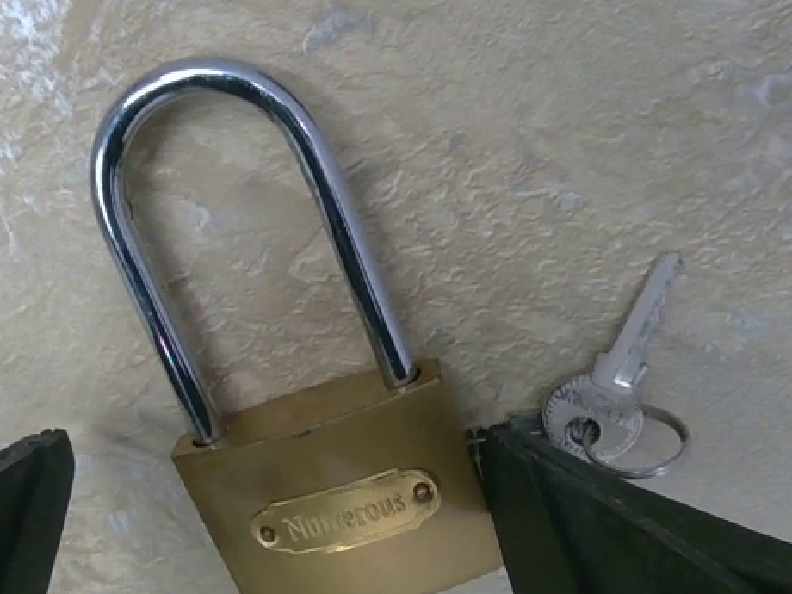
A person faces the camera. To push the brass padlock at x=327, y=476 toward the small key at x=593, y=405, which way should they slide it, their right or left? left
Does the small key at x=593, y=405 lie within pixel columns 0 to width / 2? no
